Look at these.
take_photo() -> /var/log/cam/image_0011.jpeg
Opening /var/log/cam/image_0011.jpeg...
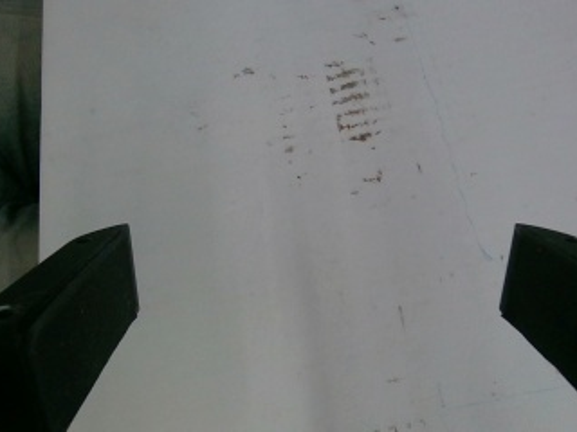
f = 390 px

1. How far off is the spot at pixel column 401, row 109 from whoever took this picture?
roughly 30.0 cm
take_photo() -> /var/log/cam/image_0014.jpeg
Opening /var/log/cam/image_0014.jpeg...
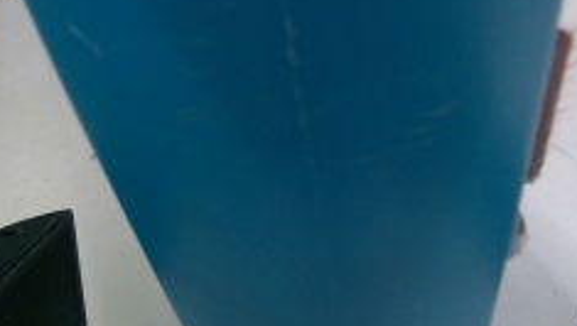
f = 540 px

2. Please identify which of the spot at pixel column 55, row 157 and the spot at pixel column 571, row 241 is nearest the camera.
the spot at pixel column 571, row 241
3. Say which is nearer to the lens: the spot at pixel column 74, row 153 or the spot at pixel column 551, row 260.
the spot at pixel column 551, row 260
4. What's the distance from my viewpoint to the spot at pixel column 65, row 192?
roughly 20.9 cm
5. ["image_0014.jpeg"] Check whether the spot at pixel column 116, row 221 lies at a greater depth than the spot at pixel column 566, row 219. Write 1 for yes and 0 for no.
1
